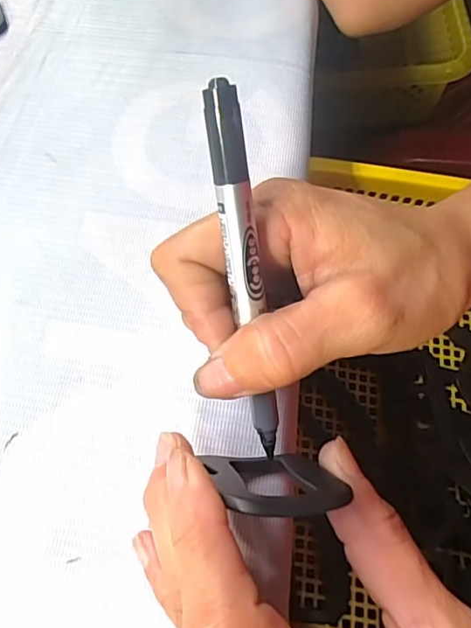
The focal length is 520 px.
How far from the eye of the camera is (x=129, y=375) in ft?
0.673

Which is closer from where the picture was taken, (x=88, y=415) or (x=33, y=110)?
(x=88, y=415)

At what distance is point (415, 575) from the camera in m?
0.149

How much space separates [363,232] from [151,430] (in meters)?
0.105

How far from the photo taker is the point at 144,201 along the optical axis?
0.785ft

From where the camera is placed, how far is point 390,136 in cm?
50.5

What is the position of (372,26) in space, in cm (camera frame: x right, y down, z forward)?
(8.3, -17.6, 31.5)

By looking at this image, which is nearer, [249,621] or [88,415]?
[249,621]

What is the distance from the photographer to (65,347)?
20.9cm

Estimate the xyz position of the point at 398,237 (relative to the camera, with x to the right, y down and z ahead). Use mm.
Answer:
(49, -24, 162)

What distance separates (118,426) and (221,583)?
90mm

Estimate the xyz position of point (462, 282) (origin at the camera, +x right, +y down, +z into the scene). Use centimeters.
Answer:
(6.9, -1.0, 16.7)

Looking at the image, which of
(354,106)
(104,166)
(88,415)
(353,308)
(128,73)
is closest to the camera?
(353,308)

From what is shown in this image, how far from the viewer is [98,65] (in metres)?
0.276

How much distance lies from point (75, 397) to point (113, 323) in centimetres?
3.4

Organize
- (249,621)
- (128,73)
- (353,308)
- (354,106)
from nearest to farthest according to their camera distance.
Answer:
1. (249,621)
2. (353,308)
3. (128,73)
4. (354,106)

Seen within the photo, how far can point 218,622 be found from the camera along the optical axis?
0.112 meters

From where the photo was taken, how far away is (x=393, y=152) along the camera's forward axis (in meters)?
0.502

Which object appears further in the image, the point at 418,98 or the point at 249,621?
the point at 418,98

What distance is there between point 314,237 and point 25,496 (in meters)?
0.136

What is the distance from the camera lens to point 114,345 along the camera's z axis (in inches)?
8.28

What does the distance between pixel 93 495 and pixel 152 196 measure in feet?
0.438

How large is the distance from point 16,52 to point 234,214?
0.717 feet
